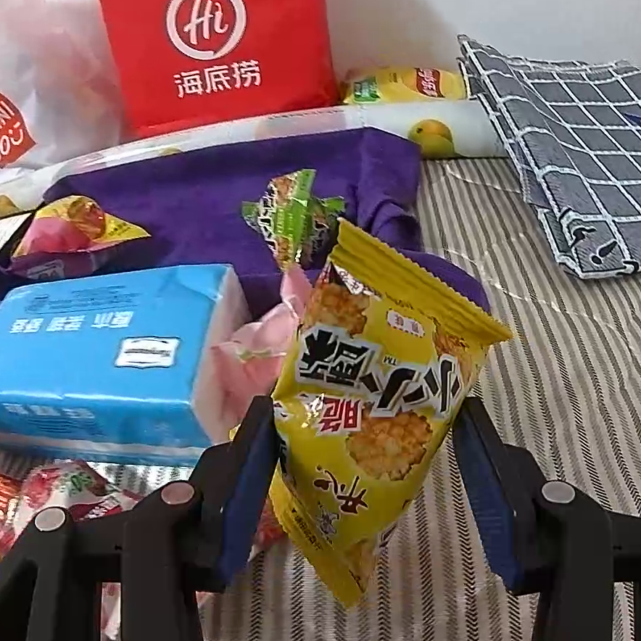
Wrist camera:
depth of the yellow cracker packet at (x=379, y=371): 9.5 centimetres.
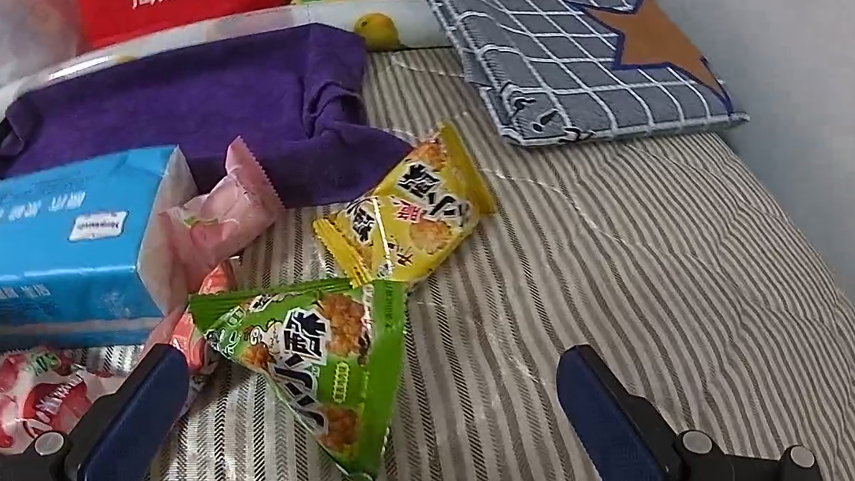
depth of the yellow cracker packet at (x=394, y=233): 19.3 centimetres.
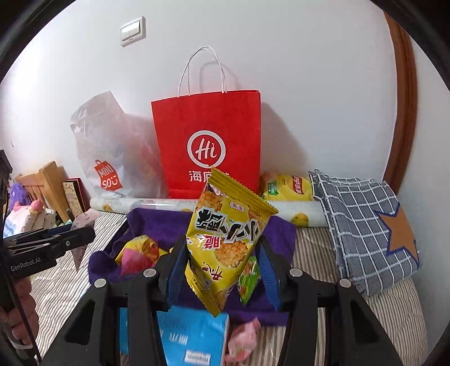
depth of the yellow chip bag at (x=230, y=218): 9.9 centimetres.
